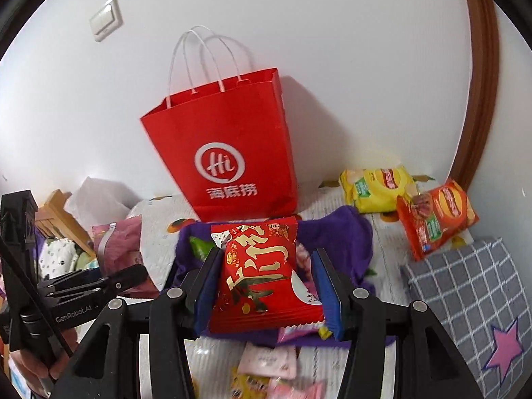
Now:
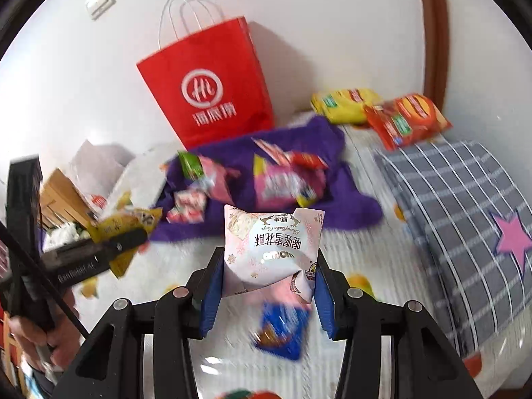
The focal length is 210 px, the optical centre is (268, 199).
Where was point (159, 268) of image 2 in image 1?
hidden
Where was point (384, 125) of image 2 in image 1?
[416, 228]
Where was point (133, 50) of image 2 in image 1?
[141, 88]
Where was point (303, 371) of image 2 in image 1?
out of view
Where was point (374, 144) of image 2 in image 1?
[401, 247]
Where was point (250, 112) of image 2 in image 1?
[273, 194]
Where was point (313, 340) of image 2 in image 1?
out of view
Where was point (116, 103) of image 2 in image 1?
[121, 143]
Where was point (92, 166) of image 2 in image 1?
[94, 208]
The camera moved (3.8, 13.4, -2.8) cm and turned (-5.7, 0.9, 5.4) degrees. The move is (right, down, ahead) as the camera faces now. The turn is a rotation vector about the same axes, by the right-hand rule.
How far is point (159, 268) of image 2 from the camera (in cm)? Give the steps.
Match in image 1: hidden, so can't triangulate
Depth ~ 29.6 cm
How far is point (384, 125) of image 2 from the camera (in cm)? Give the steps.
Match in image 1: (416, 228)
Lens distortion: too large to triangulate
Depth ~ 32.8 cm
